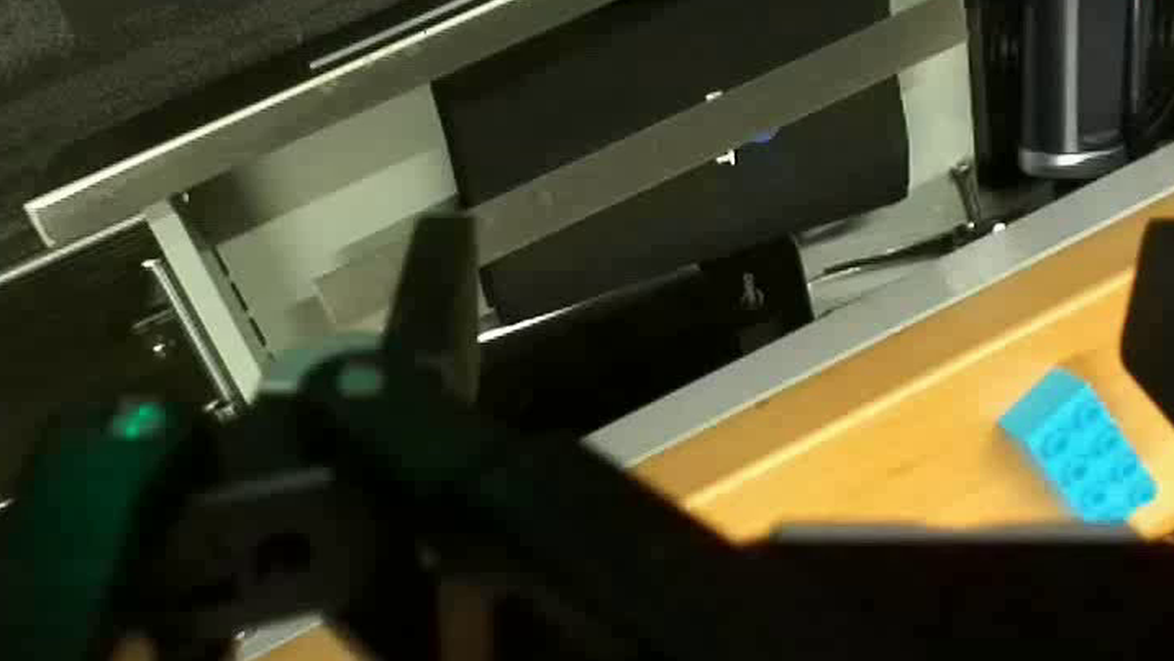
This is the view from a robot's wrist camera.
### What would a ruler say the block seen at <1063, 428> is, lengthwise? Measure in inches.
2.3 in

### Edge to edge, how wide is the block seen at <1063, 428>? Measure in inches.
1.3 in

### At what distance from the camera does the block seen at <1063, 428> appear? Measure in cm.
45.0 cm

